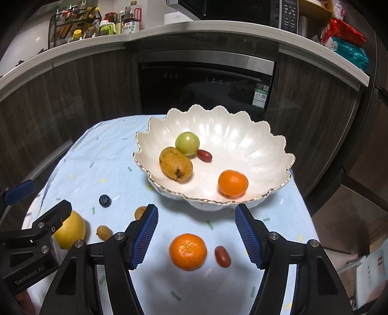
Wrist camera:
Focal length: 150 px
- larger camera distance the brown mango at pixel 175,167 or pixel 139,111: Pixel 139,111.
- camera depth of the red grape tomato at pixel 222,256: 6 inches.
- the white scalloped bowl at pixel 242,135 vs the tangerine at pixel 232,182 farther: The white scalloped bowl.
